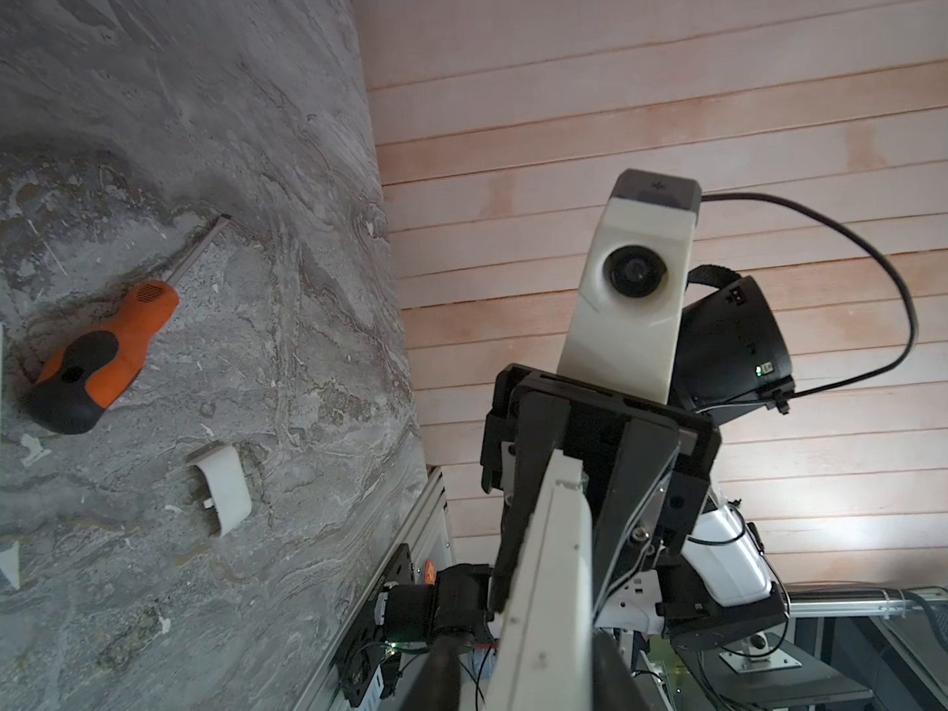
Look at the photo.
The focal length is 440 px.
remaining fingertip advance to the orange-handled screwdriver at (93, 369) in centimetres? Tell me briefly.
About 14.1 cm.

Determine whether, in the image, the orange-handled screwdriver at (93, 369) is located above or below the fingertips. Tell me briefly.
In the image, the orange-handled screwdriver at (93, 369) is above the fingertips.

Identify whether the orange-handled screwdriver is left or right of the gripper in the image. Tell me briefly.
Left, as far as I can tell.

